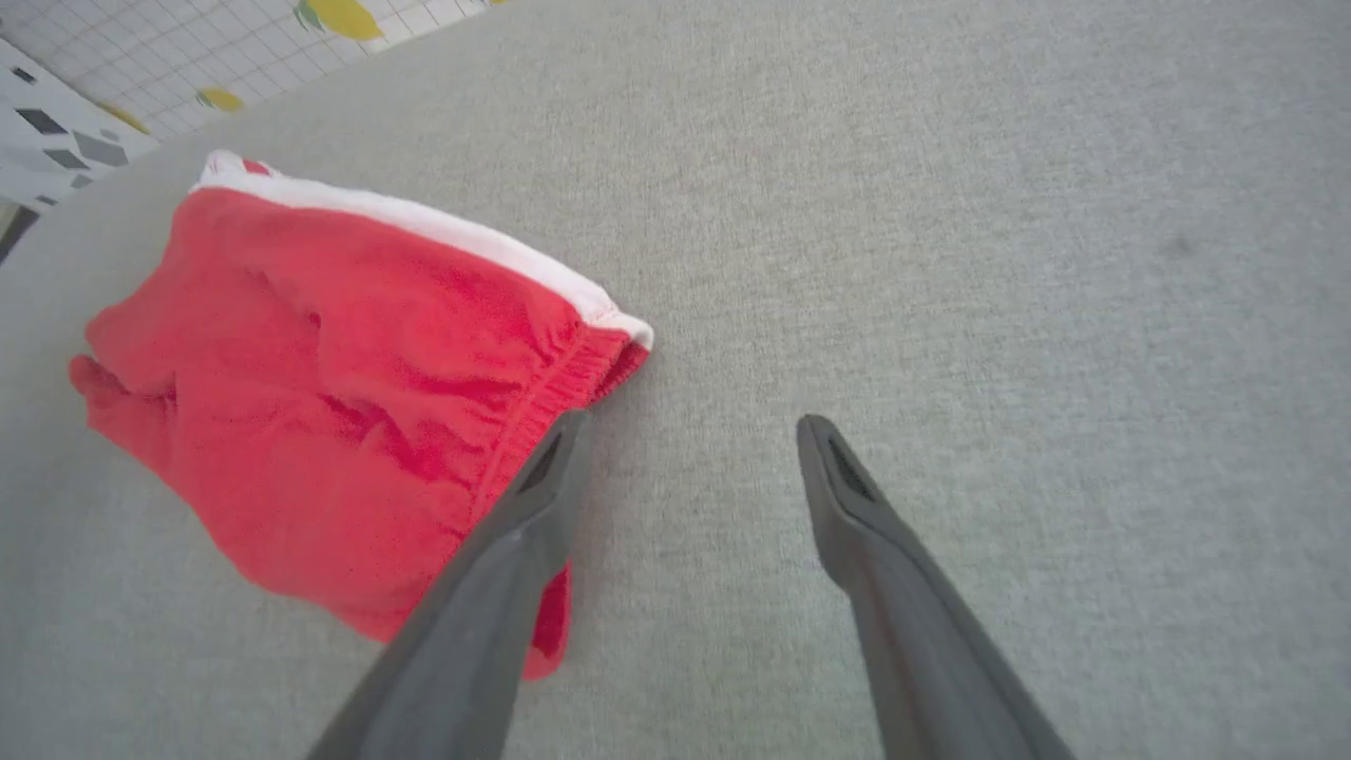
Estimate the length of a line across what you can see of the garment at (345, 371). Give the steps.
True size ≈ 14.2 cm
Edges: (219, 546), (456, 218)
Size in pixels = √((456 − 219)² + (546 − 218)²) = 405 px
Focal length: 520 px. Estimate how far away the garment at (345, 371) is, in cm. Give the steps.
Depth = focal length × true size ÷ size in pixels = 520 × 14.2 ÷ 405 = 18.2 cm
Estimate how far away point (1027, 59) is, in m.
0.182
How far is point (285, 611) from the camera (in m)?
0.186
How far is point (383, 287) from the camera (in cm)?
19.1
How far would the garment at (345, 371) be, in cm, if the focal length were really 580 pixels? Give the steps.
Depth = focal length × true size ÷ size in pixels = 580 × 14.2 ÷ 405 = 20.3 cm
